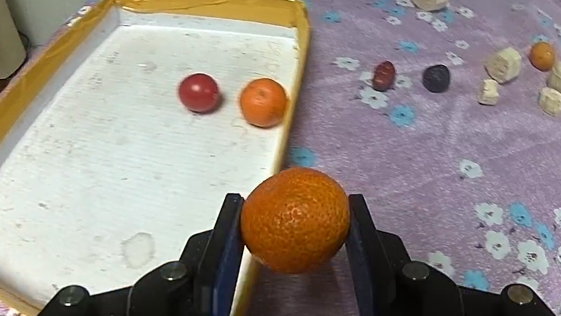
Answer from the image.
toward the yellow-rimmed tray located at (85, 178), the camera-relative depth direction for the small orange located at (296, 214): farther
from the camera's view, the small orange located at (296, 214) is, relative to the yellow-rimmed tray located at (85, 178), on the right.
